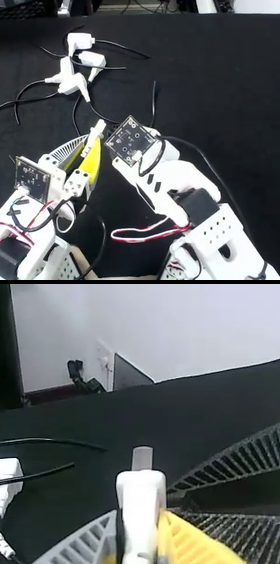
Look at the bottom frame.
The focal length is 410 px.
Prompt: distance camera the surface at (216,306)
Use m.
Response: 0.940 metres

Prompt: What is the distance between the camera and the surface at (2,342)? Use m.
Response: 1.594 metres

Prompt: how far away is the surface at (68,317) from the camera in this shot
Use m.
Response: 1.572 metres

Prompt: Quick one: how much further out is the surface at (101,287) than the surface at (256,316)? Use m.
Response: 0.520 metres

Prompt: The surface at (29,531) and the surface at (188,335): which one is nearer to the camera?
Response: The surface at (29,531)

